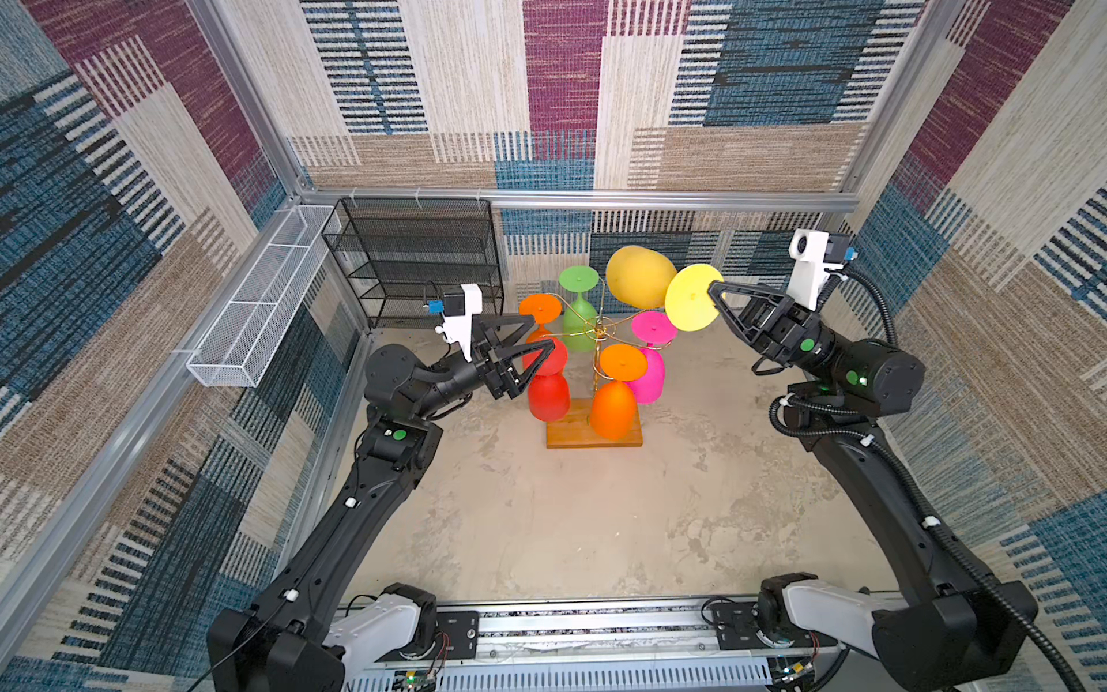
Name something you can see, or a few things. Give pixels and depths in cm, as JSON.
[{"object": "wooden rack base", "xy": [568, 432], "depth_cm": 99.4}, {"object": "green wine glass", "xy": [579, 333], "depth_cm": 77.1}]
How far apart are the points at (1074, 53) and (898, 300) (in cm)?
40.6
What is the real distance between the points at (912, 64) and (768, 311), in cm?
67.6
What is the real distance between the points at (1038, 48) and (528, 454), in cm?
102.8
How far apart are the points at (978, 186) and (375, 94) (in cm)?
103.1
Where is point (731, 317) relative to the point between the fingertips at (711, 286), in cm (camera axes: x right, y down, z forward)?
2.4, 3.5, 0.4
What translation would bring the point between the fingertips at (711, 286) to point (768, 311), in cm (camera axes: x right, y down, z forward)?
6.4, 2.8, 0.1
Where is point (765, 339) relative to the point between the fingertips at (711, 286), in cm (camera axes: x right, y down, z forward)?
5.6, 6.1, -1.0
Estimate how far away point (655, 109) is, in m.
0.849
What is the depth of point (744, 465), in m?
0.963
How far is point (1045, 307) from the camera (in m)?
0.594
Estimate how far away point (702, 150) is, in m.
0.914
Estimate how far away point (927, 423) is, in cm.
79.3
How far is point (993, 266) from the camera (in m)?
0.663
